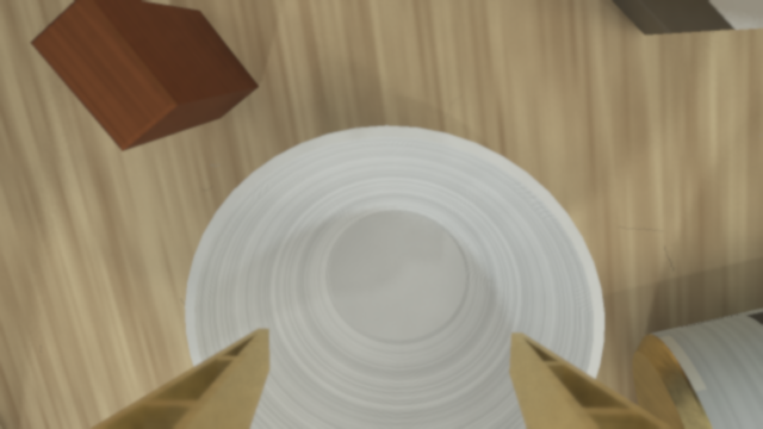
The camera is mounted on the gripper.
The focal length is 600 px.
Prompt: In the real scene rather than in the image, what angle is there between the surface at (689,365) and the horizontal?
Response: roughly 74°

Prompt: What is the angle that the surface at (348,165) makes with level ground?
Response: roughly 55°

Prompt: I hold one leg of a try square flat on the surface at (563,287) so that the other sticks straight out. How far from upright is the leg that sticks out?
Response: roughly 58°

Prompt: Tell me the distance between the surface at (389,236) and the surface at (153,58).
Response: roughly 8.9 centimetres

